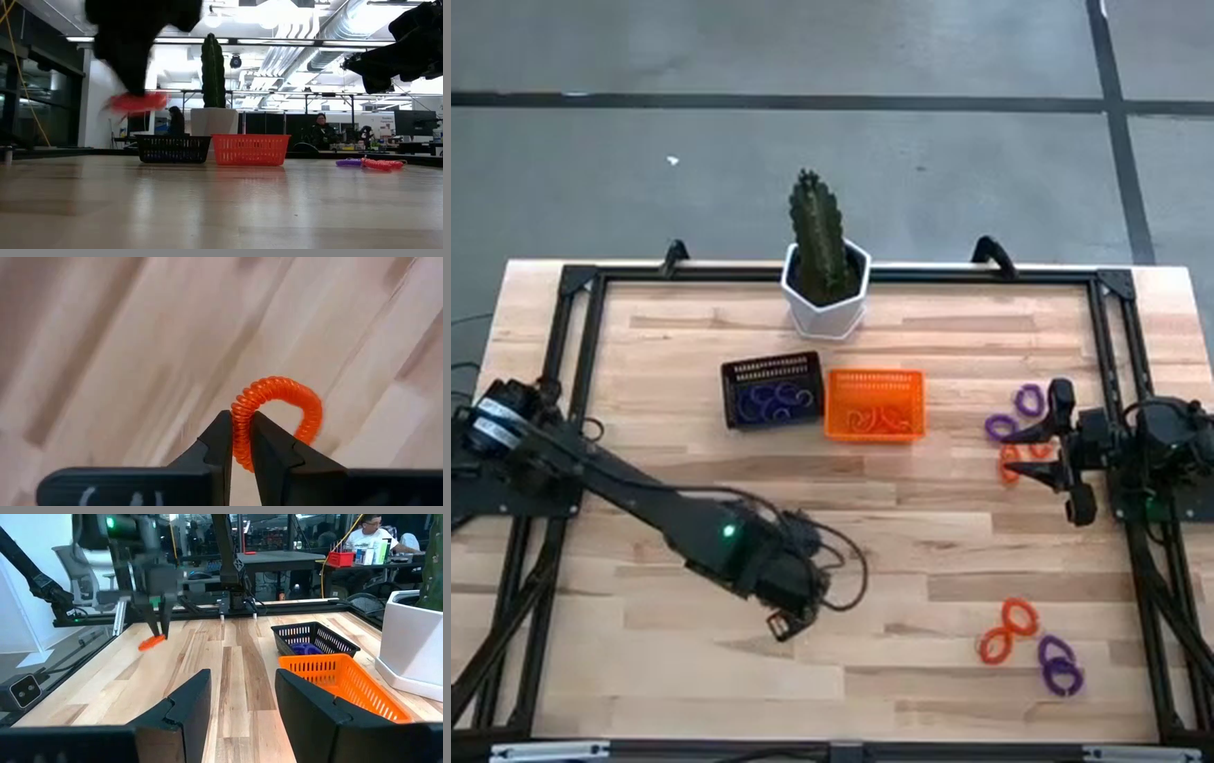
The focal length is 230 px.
does the gripper need to shift right to line up with the orange spring keychain located at (x=152, y=643)
Return a boolean.
False
how far in front of the tool tip is the orange spring keychain located at (x=152, y=643), along the approach
Report lengths in millimetres. Just the number.
291
